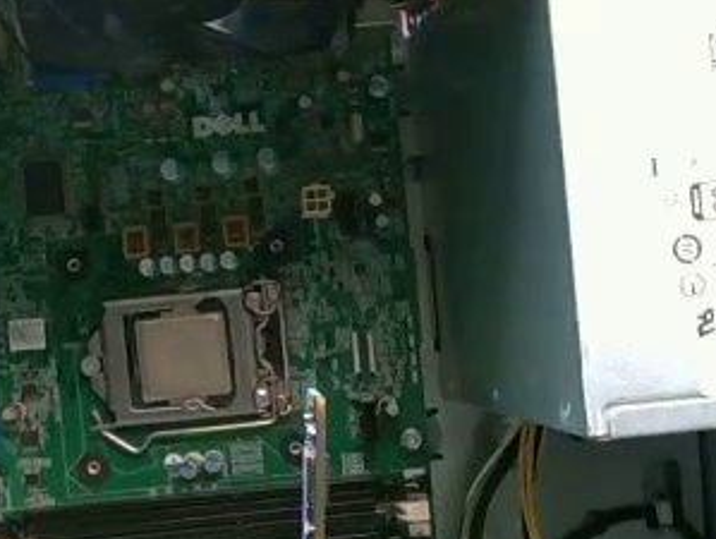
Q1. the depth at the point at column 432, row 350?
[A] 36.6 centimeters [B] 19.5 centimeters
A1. [A]

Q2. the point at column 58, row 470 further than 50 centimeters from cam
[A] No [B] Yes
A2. [A]

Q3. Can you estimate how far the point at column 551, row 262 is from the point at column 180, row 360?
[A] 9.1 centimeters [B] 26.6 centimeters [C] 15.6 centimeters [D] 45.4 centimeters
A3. [C]

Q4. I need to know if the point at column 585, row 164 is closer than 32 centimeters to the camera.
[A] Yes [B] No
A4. [A]

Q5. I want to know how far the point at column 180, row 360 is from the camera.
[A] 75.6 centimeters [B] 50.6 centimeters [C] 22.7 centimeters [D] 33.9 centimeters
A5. [D]

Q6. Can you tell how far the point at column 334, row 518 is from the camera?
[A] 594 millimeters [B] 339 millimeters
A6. [B]

